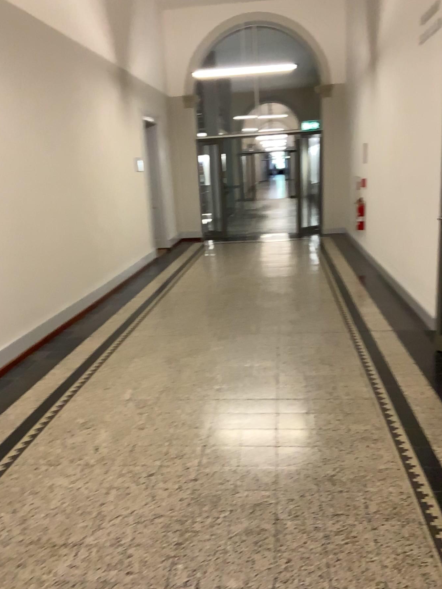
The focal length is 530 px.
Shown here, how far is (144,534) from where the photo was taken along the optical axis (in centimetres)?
224

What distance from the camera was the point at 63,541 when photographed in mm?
2229

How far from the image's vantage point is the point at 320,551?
82.2 inches

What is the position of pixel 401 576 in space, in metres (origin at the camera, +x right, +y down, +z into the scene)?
(0.66, 1.04, 1.94)

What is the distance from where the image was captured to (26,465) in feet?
9.31

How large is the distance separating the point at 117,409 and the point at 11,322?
1.53 m

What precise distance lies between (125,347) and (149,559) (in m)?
2.70

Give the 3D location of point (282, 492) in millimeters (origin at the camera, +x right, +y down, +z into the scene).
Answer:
(290, 928, 2472)

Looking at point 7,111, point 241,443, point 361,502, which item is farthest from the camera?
point 7,111

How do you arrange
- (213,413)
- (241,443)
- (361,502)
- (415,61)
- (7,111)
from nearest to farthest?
(361,502) → (241,443) → (213,413) → (7,111) → (415,61)

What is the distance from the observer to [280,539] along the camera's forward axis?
217 cm

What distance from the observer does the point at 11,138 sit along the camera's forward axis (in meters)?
4.45

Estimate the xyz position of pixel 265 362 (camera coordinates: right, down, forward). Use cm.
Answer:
(35, 53, 414)

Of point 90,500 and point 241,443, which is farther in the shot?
point 241,443

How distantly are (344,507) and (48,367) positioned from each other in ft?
9.07

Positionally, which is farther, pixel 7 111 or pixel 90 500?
pixel 7 111

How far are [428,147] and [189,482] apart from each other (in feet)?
11.3

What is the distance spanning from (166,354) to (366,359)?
5.31 feet

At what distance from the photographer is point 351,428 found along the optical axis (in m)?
3.03

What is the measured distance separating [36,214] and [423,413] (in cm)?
369

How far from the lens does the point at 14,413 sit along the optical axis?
3461mm

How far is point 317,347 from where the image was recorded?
14.4ft
